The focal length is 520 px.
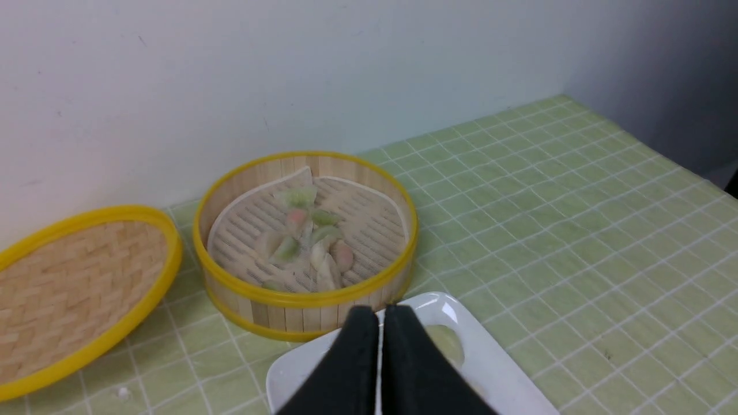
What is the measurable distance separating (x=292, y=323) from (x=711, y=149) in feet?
5.142

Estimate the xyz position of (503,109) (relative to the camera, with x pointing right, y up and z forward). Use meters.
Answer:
(0.243, 0.191, 0.956)

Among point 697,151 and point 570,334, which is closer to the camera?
point 570,334

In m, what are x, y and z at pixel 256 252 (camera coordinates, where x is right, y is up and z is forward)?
(-0.133, -0.045, 0.604)

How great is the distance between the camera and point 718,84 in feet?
4.438

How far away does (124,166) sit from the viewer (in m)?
0.639

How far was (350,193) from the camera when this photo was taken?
0.696 m

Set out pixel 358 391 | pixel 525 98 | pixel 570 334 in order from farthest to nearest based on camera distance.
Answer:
pixel 525 98 → pixel 570 334 → pixel 358 391

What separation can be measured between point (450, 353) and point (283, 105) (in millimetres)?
388

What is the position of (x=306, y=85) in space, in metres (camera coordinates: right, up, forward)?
(-0.087, 0.173, 0.700)

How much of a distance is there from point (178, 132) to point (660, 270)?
63.2 centimetres

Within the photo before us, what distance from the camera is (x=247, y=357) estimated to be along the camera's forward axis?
53.5 cm

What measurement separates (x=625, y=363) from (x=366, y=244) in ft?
1.023

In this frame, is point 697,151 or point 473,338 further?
point 697,151

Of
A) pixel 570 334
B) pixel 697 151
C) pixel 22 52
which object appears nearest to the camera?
pixel 22 52

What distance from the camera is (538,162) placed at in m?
0.836

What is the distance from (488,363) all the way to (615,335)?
0.162m

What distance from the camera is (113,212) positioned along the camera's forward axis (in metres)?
0.625

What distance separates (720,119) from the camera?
149.1 centimetres

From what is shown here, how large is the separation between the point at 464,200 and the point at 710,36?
0.845m

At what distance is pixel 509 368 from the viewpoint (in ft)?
1.729

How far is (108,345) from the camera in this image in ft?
1.493

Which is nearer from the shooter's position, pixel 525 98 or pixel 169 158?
pixel 169 158
